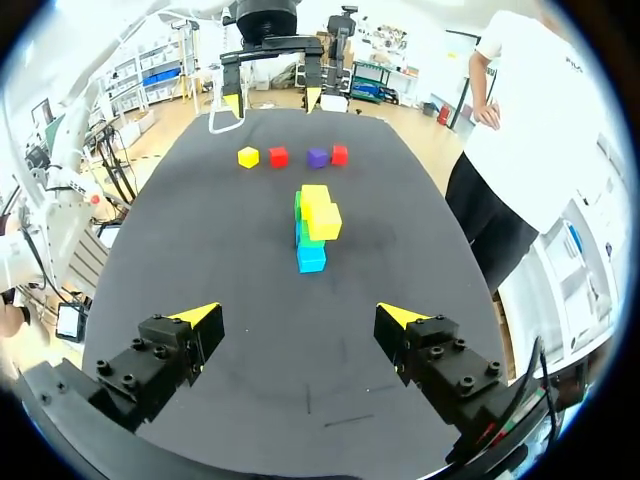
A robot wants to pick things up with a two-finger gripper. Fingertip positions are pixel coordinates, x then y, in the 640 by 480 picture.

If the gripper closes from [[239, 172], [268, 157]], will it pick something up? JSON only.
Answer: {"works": false, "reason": "slips"}

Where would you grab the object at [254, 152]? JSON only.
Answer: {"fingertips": [[235, 169], [263, 153]]}

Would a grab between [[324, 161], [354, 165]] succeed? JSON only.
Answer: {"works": false, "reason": "slips"}

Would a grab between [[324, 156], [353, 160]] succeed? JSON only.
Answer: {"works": true}

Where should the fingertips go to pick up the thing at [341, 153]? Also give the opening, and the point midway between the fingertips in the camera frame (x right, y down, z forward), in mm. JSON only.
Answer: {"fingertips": [[327, 156], [350, 160]], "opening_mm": 52, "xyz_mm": [70, -162, 437]}

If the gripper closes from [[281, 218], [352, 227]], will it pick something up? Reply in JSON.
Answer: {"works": true}

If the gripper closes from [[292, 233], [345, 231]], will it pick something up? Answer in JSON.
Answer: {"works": true}

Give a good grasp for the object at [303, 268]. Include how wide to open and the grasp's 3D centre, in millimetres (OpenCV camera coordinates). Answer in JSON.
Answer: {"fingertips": [[288, 220], [344, 222]], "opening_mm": 67, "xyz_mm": [12, -14, 254]}

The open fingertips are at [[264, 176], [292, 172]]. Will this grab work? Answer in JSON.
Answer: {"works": false, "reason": "misses"}

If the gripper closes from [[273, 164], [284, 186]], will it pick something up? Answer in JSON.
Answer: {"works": false, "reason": "finger_hits_object"}

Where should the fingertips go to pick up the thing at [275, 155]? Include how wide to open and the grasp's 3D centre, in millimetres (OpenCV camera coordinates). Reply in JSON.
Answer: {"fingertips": [[265, 162], [290, 158]], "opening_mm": 53, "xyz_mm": [-58, -150, 416]}

